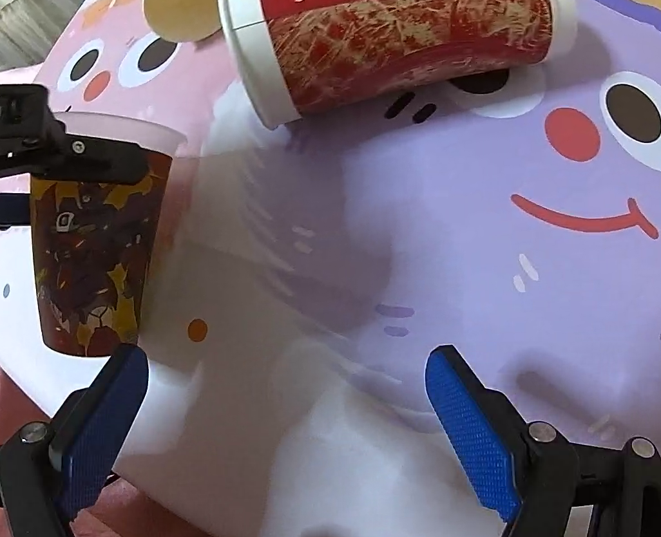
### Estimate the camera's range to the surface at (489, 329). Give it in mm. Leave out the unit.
173

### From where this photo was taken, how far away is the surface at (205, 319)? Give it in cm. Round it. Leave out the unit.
21

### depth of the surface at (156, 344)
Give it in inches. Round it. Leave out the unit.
8

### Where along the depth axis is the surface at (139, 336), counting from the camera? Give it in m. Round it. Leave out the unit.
0.22

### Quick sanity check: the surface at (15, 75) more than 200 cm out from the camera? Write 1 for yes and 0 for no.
0

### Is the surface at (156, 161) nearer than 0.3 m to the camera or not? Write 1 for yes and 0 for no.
1

